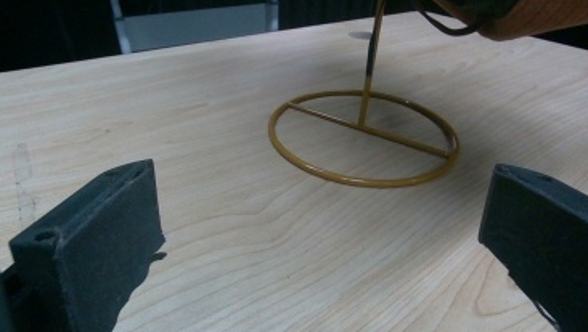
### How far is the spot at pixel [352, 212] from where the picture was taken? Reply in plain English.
Estimated at 8.7 in.

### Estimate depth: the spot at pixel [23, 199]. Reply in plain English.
Looks like 8.8 in.

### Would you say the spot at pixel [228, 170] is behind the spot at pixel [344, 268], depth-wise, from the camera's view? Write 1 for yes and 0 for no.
1

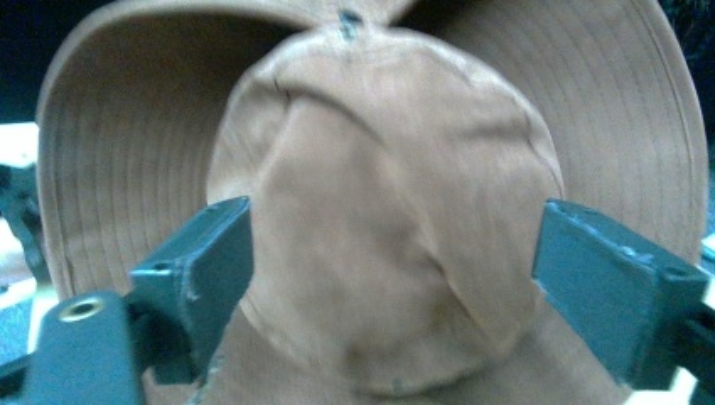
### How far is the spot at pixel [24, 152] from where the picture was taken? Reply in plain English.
Estimated at 11.3 in.

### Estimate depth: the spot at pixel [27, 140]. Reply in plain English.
Looks like 11.6 in.

